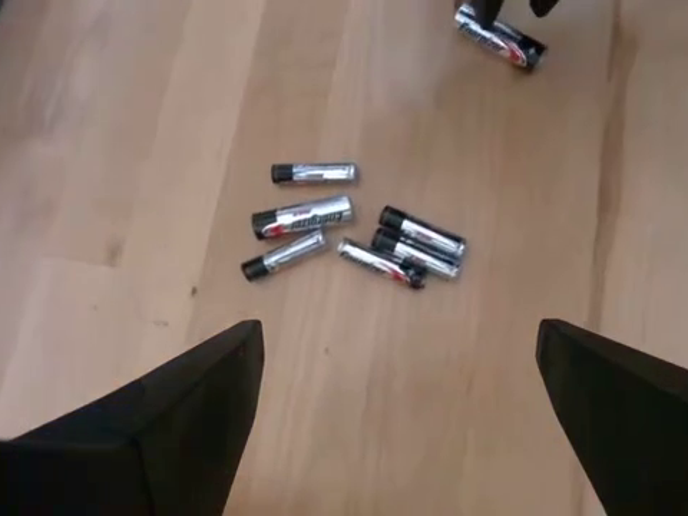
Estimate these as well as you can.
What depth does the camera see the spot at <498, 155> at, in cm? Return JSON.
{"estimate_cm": 22.6}
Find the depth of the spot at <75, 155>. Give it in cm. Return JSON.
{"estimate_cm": 26.6}
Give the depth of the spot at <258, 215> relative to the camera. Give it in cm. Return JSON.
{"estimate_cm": 22.8}
